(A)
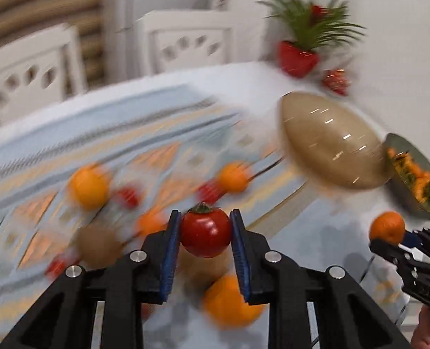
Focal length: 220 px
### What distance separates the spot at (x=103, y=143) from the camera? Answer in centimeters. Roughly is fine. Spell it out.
Thirty-one centimetres

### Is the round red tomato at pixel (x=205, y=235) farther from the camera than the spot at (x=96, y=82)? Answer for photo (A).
No

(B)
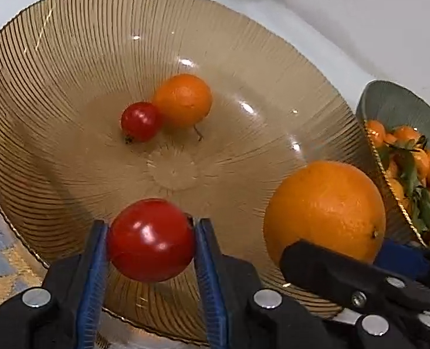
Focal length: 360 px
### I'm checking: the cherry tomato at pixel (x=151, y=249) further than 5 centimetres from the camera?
Yes

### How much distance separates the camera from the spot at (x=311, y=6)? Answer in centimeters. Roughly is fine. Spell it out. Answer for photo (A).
Fifty centimetres

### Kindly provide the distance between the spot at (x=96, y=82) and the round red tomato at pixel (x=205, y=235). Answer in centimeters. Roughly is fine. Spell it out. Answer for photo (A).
One hundred eighty centimetres

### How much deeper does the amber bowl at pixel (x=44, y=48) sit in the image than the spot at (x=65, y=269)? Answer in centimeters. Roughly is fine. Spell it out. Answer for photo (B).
Eleven centimetres

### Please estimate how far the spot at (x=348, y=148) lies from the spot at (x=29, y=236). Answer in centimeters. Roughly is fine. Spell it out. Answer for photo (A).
Sixty-one centimetres

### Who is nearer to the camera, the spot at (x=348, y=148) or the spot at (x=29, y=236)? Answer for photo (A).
The spot at (x=29, y=236)

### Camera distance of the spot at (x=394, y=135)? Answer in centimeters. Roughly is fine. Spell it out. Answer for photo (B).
Thirty-eight centimetres

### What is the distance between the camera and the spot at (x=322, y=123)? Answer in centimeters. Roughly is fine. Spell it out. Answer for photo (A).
Forty-five centimetres

